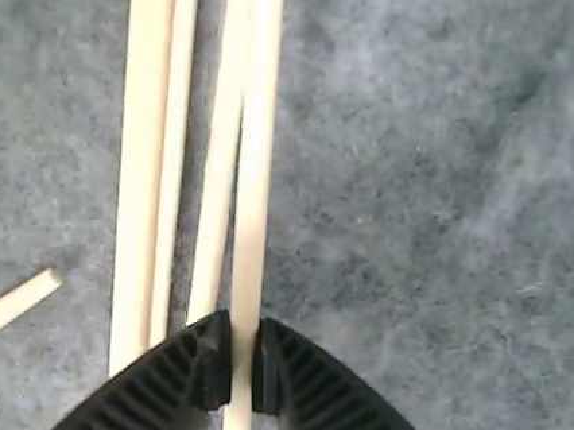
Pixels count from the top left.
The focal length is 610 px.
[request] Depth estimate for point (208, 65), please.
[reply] 12.7 cm
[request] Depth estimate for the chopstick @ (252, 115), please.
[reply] 12.1 cm
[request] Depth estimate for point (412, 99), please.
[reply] 12.6 cm
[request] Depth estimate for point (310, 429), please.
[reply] 9.6 cm
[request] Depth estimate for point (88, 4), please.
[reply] 12.7 cm
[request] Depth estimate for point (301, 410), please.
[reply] 10.1 cm
